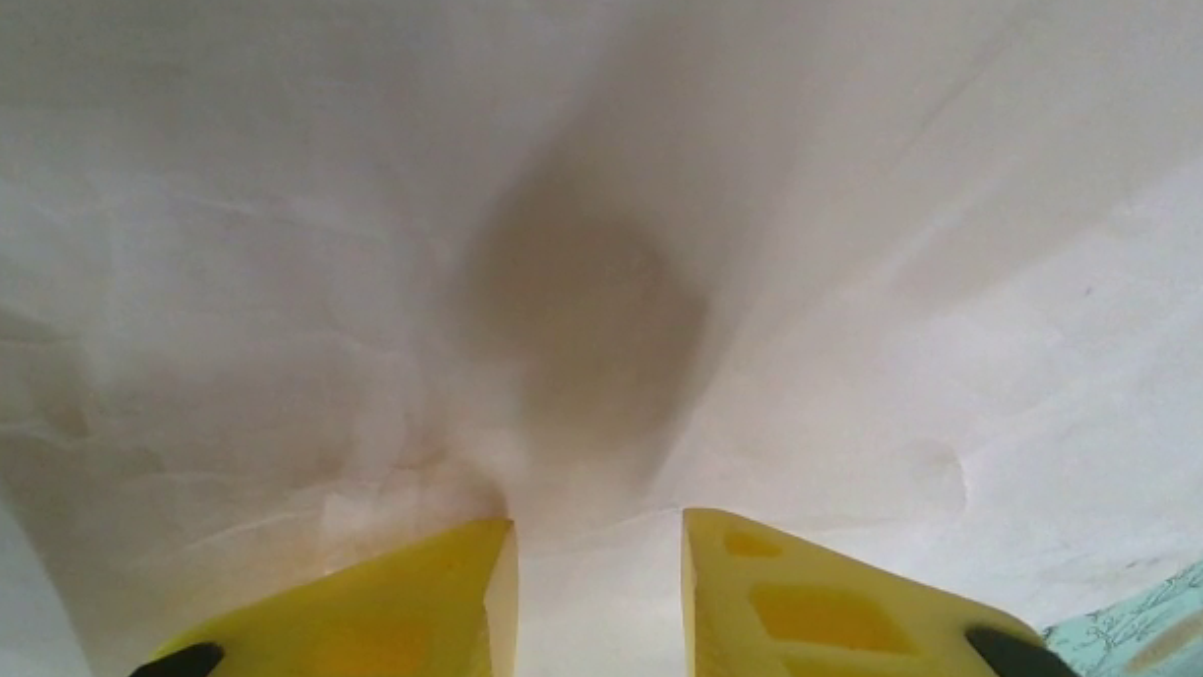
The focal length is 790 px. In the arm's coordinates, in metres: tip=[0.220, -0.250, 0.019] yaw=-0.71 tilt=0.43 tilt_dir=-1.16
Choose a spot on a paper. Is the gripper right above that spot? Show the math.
Paper: at (582, 153)
Where the gripper would land: (571, 508)
Gap right in the picture ~ 0.002 m
Gap up in the picture ~ 0.050 m
Picture right, in the arm's axes = (cos(yaw), sin(yaw)) = (cos(-0.71), sin(-0.71)) = (0.758, -0.652)
Picture up, in the arm's axes = (-sin(yaw), cos(yaw)) = (0.652, 0.758)
Move = gap right * picture right + gap up * picture up = 0.002 * (0.758, -0.652) + 0.050 * (0.652, 0.758) = (0.034, 0.037) m
Goal = tip + move = (0.220, -0.250) + (0.034, 0.037) = (0.254, -0.213) m
Length of the move = sqrt(0.034**2 + 0.037**2) = 0.050 m
Lined up (within 0.02 m)? 0.050 >= 0.02, so no
